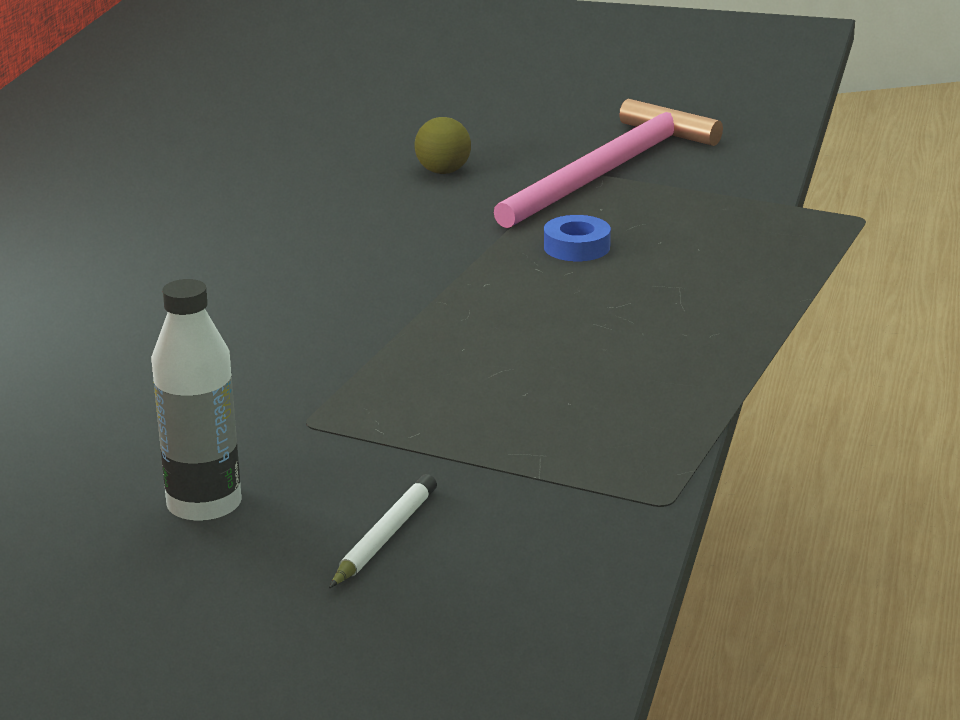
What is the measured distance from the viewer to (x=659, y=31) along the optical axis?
236.9 cm

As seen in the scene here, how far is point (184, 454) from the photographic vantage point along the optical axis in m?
1.400

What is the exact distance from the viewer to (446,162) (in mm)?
1960

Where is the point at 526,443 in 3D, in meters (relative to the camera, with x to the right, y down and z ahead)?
(0.036, 0.064, 1.513)

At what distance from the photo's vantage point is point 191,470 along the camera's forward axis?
1406 mm

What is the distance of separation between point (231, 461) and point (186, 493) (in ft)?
0.129

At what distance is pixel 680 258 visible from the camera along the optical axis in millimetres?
1802

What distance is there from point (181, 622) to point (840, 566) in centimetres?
152.9

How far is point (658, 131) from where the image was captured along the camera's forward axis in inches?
79.86

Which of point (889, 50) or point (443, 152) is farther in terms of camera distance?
point (889, 50)

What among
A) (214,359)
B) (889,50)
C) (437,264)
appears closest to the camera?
(214,359)

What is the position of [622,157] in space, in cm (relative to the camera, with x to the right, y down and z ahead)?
(14.3, -20.3, 198.2)

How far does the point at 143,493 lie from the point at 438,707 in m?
0.339

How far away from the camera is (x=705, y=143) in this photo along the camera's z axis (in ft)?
6.690

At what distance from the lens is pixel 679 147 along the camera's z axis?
204.3cm

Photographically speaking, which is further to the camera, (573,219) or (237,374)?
(573,219)

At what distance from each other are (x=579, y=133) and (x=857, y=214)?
1.734 meters

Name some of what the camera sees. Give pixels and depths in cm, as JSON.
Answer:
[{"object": "bottle", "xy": [195, 408], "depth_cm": 138.2}, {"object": "marker", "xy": [384, 529], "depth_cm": 138.9}]
